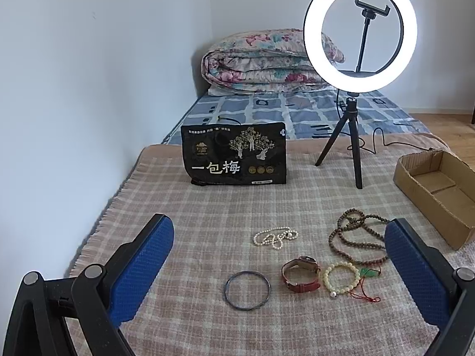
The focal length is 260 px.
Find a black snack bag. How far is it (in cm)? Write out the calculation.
Location: (218, 154)
Endpoints: (183, 155), (285, 153)
Apparent size = √((285 - 183)² + (155 - 153)²) = 102 px
Real size ≈ 23.2 cm
Distance from the camera = focal length × real size / apparent size = 260 × 23.2 / 102 = 59.1 cm
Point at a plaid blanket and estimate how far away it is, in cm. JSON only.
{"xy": [341, 354], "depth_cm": 23.6}
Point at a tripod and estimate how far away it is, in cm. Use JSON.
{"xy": [369, 13], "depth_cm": 42.4}
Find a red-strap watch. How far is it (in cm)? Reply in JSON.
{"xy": [307, 263], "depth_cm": 36.3}
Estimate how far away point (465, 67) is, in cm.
171.6
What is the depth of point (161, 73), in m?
0.855
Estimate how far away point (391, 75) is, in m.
0.508
